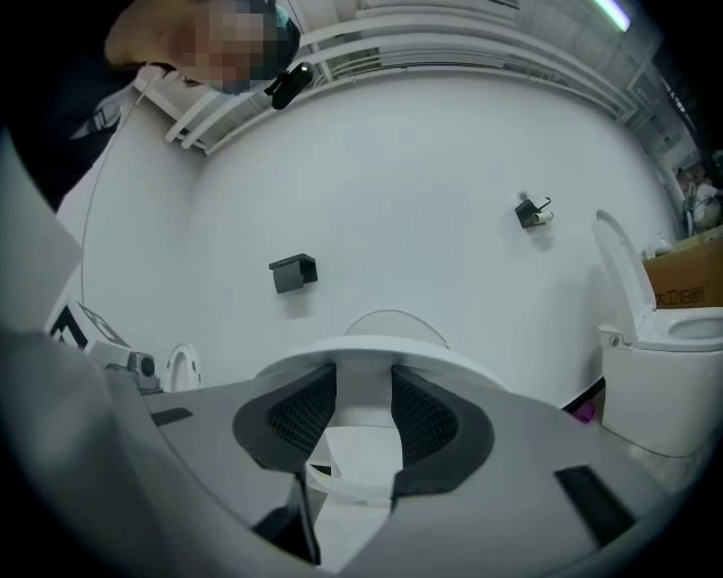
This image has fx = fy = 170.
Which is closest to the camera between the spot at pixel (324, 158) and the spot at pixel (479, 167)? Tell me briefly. The spot at pixel (479, 167), it seems.
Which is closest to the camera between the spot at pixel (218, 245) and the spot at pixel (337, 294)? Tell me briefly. The spot at pixel (337, 294), it seems.
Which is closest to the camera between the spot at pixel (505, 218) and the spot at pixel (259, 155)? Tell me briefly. The spot at pixel (505, 218), it seems.
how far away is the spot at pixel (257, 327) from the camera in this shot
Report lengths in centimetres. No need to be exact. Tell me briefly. About 76 cm from the camera.
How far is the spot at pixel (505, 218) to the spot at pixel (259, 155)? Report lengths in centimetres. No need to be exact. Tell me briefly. About 161 cm.
